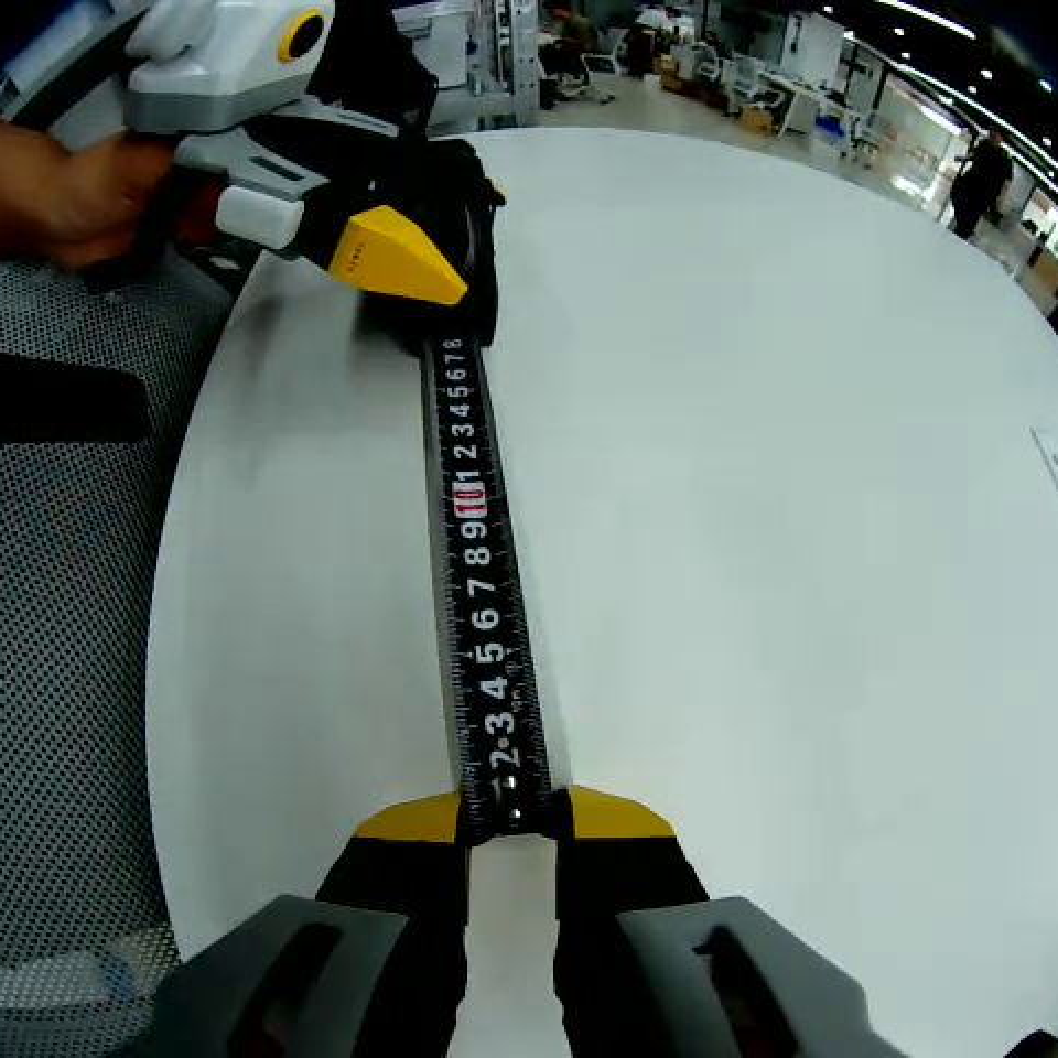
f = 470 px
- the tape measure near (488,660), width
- roughly 2.2 centimeters
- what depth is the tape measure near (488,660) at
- 12.2 centimeters or so.
